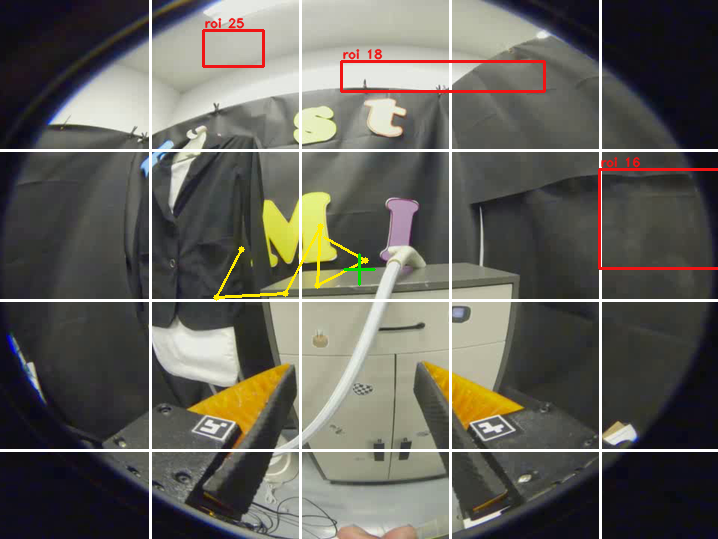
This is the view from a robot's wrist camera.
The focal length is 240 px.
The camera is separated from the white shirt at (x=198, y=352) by 472 millimetres.
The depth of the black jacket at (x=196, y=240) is 500 millimetres.
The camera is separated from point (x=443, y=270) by 564 millimetres.
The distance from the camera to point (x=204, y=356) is 471 millimetres.
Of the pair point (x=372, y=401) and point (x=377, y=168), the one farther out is point (x=377, y=168).
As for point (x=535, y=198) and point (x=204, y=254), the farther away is point (x=535, y=198).
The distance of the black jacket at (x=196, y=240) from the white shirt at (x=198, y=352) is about 325 millimetres.
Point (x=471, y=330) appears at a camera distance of 440 millimetres.
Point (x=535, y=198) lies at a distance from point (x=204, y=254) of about 965 millimetres.
